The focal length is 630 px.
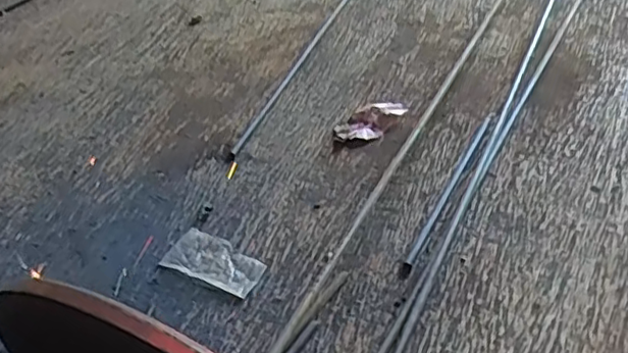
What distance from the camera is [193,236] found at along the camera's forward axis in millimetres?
948

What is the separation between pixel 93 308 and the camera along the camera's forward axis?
1.272ft

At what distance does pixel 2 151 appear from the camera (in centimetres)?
112.3

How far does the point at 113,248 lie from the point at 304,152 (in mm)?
339

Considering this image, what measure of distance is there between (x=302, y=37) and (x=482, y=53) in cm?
36.2

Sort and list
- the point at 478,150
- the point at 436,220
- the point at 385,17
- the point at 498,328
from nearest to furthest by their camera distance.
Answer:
1. the point at 498,328
2. the point at 436,220
3. the point at 478,150
4. the point at 385,17

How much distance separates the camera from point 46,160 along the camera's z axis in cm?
109.3

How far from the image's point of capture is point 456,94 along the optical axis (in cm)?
111.0

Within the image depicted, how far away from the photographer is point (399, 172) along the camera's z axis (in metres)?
0.996

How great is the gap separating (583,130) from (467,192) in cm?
24.7

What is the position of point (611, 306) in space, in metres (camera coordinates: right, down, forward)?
(0.386, 0.169, 0.822)

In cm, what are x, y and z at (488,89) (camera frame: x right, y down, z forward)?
(31.0, -15.4, 112.2)

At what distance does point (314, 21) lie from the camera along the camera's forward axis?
1336 millimetres

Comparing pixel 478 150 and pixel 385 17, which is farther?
pixel 385 17

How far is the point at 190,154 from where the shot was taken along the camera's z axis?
1.085 metres

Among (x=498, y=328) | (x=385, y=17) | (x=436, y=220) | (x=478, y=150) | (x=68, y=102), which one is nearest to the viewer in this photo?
(x=498, y=328)

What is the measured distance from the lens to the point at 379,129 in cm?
107.1

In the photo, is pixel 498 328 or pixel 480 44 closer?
pixel 498 328

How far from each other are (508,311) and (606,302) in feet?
0.427

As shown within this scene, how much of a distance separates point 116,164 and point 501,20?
31.38 inches

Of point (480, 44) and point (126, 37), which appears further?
point (126, 37)

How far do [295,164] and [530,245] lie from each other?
1.259 feet

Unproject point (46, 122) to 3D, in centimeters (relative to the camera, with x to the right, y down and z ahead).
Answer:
(-49.5, -9.9, 117.1)
